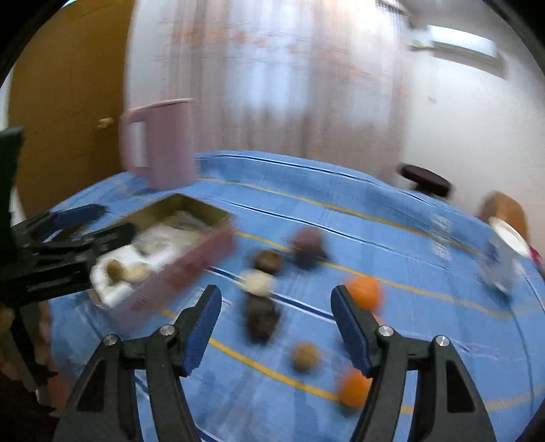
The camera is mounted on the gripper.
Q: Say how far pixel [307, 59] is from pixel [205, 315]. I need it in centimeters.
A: About 152.2 cm.
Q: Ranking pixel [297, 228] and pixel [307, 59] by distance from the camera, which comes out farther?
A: Pixel [307, 59].
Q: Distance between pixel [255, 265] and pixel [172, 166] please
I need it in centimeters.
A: About 34.5 cm.
